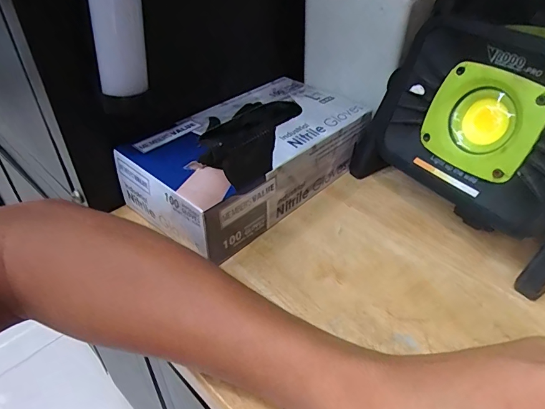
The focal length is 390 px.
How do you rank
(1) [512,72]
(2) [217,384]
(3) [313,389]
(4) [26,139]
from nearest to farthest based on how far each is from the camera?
1. (3) [313,389]
2. (2) [217,384]
3. (1) [512,72]
4. (4) [26,139]

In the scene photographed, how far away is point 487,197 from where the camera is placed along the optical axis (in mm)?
305

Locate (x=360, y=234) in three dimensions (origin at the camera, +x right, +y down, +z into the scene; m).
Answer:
(0.077, 0.026, 0.346)

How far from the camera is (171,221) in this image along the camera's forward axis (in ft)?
1.040

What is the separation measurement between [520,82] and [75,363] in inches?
48.58

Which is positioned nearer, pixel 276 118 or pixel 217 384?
pixel 217 384

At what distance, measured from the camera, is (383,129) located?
14.59 inches

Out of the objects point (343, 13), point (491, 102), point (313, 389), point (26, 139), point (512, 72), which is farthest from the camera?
point (26, 139)

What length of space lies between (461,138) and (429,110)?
36mm

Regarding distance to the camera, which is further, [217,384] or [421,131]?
[421,131]

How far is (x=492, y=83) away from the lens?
0.294m

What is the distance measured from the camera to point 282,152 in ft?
1.099

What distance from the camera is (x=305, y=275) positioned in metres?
0.309

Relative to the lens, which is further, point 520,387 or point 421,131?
point 421,131

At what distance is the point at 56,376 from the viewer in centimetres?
110.8

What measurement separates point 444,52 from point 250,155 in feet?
0.578

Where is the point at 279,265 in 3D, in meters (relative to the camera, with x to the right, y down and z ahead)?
(0.006, 0.049, 0.316)

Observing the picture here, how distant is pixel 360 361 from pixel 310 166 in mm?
197

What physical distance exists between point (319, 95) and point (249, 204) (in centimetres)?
16.7

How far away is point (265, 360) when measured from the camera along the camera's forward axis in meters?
0.196

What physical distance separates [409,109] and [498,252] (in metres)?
0.141

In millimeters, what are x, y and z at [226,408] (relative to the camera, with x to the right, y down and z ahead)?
(-28, 121, 234)

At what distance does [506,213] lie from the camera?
0.291m
